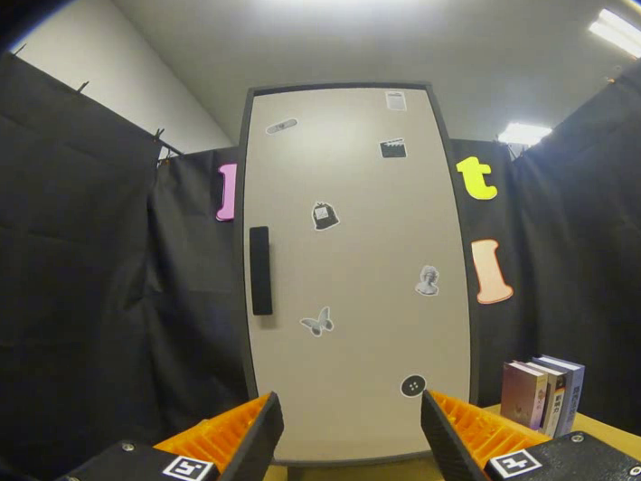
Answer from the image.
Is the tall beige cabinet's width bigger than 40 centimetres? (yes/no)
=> no
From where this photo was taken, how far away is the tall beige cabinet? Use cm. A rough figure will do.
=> approx. 43 centimetres
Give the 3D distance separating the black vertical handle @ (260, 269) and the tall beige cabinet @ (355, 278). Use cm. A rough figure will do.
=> approx. 14 centimetres
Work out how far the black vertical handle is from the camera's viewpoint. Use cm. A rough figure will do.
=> approx. 41 centimetres
